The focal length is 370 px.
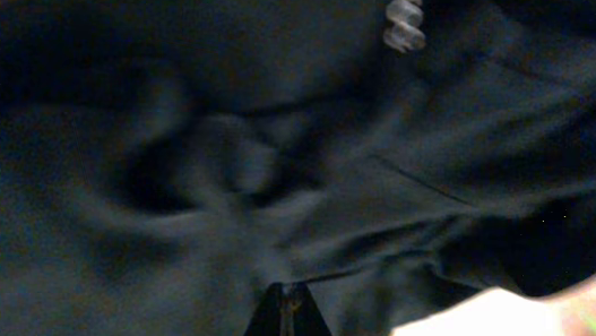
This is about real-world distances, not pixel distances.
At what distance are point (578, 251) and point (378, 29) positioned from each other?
0.161 metres

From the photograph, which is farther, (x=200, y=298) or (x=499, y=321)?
(x=499, y=321)

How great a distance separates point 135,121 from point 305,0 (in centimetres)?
7.2

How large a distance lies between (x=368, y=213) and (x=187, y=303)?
0.309 ft

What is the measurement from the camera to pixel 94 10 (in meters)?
0.114

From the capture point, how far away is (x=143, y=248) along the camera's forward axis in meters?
0.150

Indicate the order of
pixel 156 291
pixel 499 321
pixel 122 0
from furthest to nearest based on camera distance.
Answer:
1. pixel 499 321
2. pixel 156 291
3. pixel 122 0

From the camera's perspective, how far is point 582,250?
0.191 metres

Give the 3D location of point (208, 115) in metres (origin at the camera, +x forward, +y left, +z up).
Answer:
(0.133, 0.033, 0.019)

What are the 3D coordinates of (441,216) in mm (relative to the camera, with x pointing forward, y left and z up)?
(177, -69, -23)

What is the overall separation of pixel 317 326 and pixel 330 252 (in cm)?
10.9

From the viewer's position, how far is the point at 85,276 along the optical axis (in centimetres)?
15.1

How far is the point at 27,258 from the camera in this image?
141 mm

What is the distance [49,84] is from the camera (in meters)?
0.120

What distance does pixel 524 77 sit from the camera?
0.502 feet

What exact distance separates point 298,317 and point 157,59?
96 mm

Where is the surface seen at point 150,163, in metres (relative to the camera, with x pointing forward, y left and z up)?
(0.136, 0.055, 0.002)

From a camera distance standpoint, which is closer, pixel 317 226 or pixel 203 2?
pixel 203 2

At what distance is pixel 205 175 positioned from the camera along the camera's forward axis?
0.463 feet

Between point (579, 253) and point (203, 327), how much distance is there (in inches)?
7.74

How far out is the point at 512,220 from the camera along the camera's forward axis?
200mm

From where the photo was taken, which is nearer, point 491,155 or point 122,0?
point 122,0

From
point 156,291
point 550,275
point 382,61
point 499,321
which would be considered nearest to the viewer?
point 382,61
